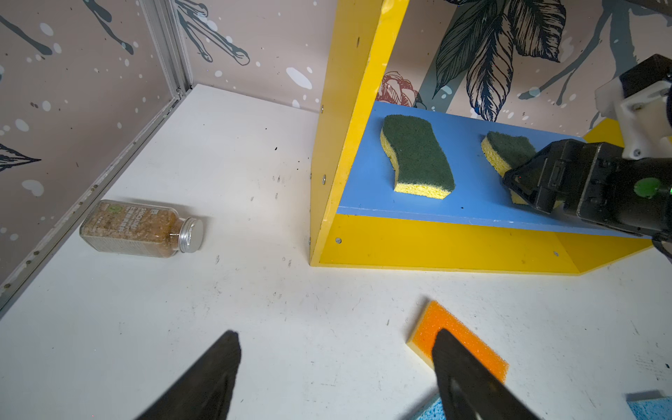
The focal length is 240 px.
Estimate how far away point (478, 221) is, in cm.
27.8
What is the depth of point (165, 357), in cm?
25.9
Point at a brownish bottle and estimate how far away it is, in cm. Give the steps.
Location: (142, 229)
Opposite edges: (138, 255), (145, 204)
Size in the image = sqrt((145 - 138)^2 + (255 - 204)^2) = 51 px
Real size: about 6.1 cm
Distance from the camera = focal length * real size / size in the image = 240 * 6.1 / 51 = 28.7 cm
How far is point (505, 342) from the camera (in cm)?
34.3
